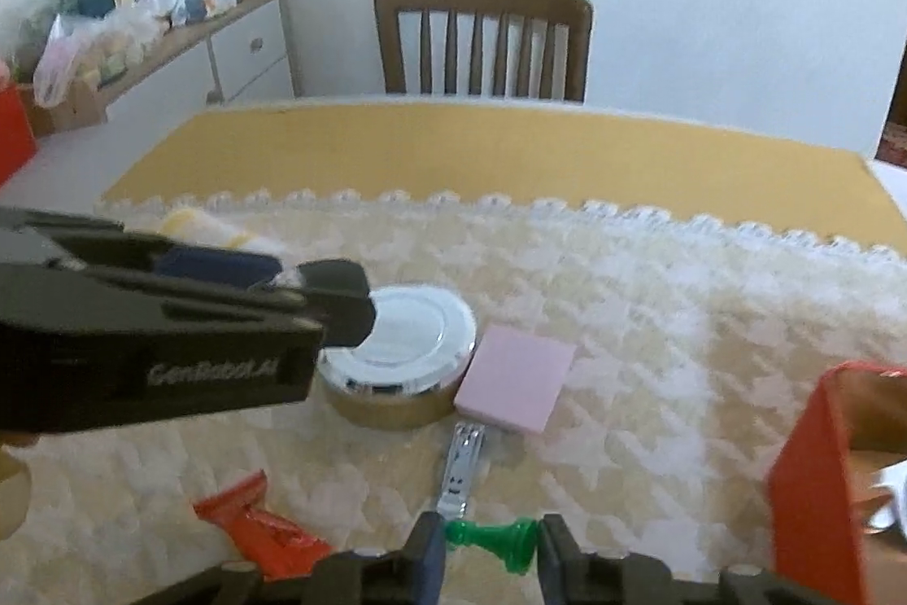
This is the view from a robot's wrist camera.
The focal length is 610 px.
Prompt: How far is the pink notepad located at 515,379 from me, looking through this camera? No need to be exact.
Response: 10 inches.

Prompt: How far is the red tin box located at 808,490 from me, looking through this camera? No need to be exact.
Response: 8 inches.

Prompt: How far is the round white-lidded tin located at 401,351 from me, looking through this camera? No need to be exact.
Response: 10 inches.

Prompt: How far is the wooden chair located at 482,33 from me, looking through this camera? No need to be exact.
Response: 40 inches.

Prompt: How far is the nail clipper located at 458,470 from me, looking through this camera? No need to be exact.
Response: 10 inches.

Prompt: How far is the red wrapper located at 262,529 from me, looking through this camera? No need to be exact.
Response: 8 inches.

